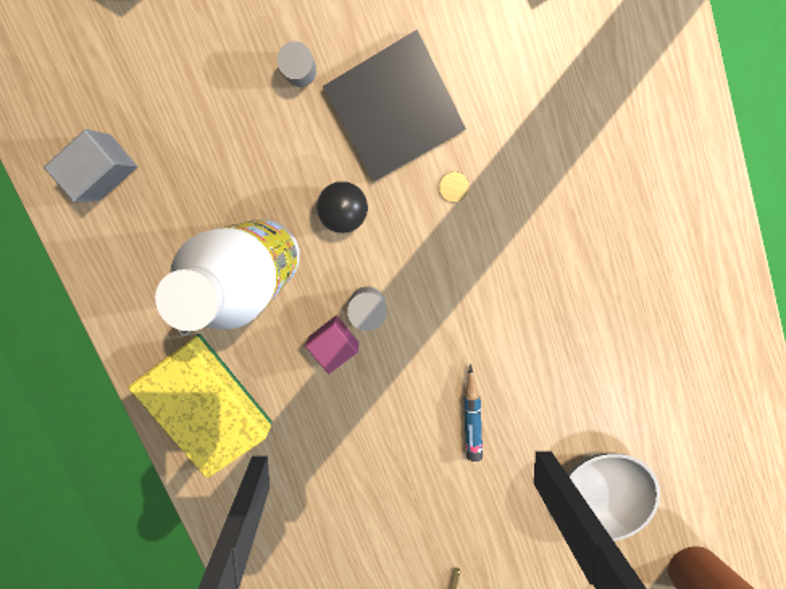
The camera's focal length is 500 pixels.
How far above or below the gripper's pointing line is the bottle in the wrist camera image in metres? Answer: Up: 0.043 meters.
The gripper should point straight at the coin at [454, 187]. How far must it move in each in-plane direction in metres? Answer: Right: 0.060 meters / up: 0.085 meters.
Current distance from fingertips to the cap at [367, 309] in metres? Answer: 0.237 meters.
